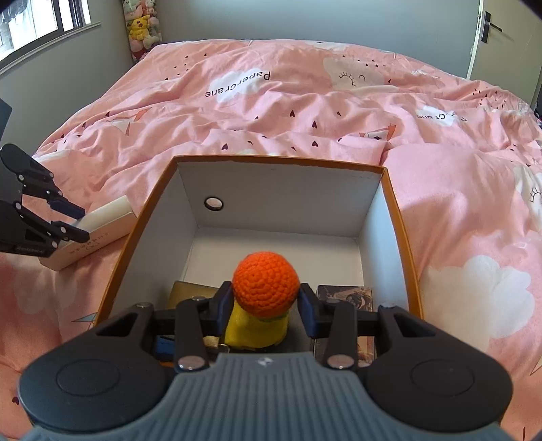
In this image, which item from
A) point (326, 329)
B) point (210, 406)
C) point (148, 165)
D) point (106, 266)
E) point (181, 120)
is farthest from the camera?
point (181, 120)

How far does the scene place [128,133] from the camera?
1.408ft

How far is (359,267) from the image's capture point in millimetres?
286

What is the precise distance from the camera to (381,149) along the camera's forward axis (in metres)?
0.365

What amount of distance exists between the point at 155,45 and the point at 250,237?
2034 mm

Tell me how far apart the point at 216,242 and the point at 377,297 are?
198 mm

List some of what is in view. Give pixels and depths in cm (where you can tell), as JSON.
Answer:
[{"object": "picture box", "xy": [345, 295]}, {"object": "gold box", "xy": [192, 293]}, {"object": "pink duvet", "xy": [305, 118], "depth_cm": 45.2}, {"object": "orange crocheted ball", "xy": [266, 283], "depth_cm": 12.6}, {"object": "orange box", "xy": [396, 210], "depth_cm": 19.3}]

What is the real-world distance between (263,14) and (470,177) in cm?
178.8

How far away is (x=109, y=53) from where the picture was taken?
1.265 meters

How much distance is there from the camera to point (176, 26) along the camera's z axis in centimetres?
141.0

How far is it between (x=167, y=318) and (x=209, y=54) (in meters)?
1.016

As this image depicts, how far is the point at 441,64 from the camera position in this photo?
1195mm

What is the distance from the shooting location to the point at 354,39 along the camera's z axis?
4.289 feet

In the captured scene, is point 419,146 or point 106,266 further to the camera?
point 419,146

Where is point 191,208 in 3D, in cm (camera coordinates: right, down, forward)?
(-9.1, -2.5, 30.2)

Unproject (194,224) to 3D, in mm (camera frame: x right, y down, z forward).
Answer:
(-91, -6, 314)

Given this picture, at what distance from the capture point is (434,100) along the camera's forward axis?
56.9 cm

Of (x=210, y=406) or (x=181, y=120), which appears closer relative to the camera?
(x=210, y=406)
